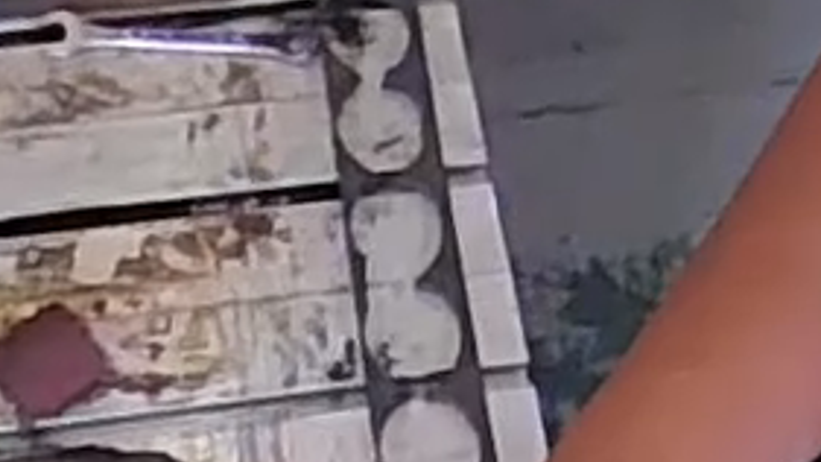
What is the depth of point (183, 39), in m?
0.842
